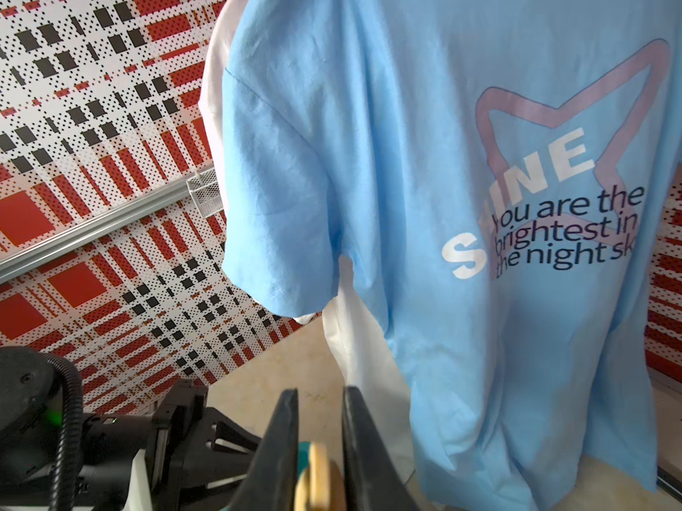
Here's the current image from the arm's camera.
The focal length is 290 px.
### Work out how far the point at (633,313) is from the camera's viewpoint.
320 millimeters

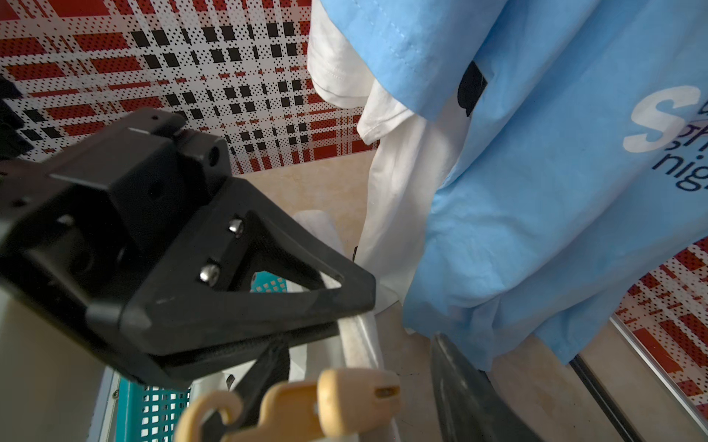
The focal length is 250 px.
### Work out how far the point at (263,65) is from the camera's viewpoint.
512 millimeters

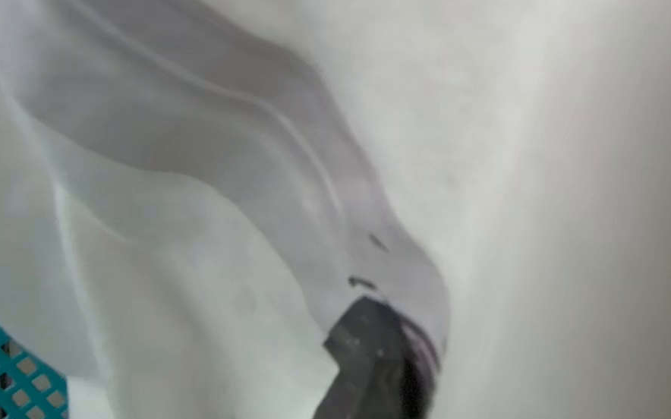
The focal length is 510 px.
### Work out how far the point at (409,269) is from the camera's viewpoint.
95 millimeters

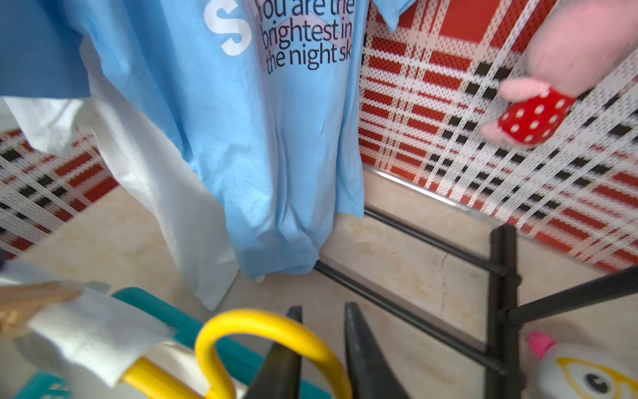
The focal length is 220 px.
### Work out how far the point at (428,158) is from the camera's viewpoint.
559 millimeters

